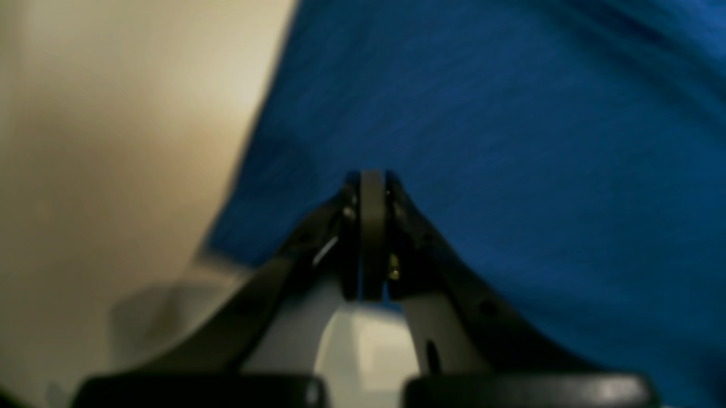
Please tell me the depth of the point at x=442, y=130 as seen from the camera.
16.5 centimeters
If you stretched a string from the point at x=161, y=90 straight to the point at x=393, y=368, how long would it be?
17.2 centimeters
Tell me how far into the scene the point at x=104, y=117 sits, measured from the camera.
14.4 centimeters
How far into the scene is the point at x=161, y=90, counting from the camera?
14.9 centimeters
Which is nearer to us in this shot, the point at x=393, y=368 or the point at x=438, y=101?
the point at x=393, y=368
